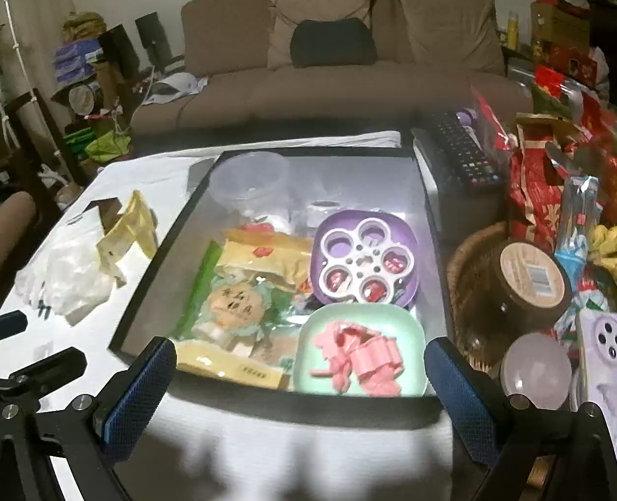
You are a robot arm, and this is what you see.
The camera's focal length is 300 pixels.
How far from the camera would you say the surface at 44,197 is? In mm, please. Leave out the unit. 855
Please tell me the depth of the surface at 363,55 as seen from the camera. In mm, please. Leave out the unit. 1160
If I'm looking through this camera, how far away is the surface at 552,272? In mm, please. Leave out the unit. 223
I'd like the distance from the camera to the surface at 225,267. In mm, please. Leave out the unit. 370
Let me know the depth of the surface at 99,294. In mm, please. Leave out the unit. 388
The surface at 297,242 and the surface at 507,55: which one is nearer to the camera? surface at 297,242
How long would a straight line from the surface at 225,267 to the surface at 363,55 be? In mm, please. Leave out the unit. 1257
